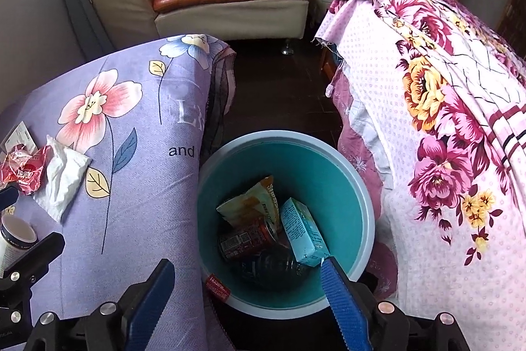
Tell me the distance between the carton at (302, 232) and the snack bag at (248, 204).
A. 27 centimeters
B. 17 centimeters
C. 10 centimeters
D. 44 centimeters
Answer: C
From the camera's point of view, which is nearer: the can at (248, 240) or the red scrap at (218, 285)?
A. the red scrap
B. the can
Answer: A
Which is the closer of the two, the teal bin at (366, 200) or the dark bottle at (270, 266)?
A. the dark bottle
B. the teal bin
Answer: B
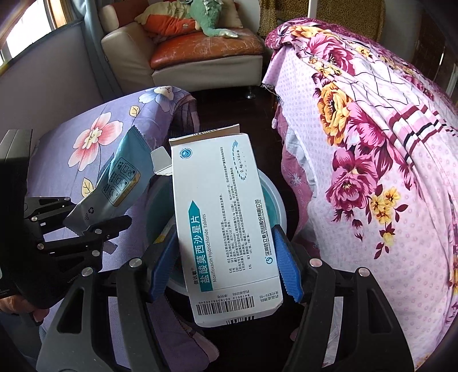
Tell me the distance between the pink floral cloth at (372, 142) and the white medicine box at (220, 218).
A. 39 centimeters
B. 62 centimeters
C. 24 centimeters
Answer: C
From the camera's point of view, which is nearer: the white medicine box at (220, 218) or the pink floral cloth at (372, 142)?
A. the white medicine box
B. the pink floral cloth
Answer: A
